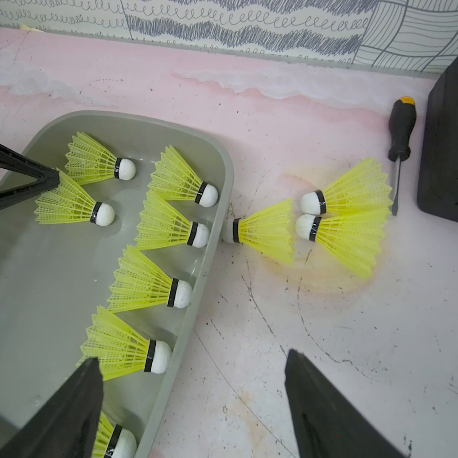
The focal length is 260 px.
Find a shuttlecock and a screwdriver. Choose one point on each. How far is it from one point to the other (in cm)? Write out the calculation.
Shuttlecock: pixel (176, 183), depth ≈ 28.9 cm
Screwdriver: pixel (402, 120), depth ≈ 31.3 cm
Difference across the image ≈ 28.6 cm
Depth difference = 31.3 - 28.9 = 2.4 cm
Straight-line distance = √(difference across the image² + depth difference²) = √(28.6² + 2.4²) = 28.7 cm
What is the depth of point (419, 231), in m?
0.275
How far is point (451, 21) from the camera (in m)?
0.335
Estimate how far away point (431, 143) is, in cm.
28.8
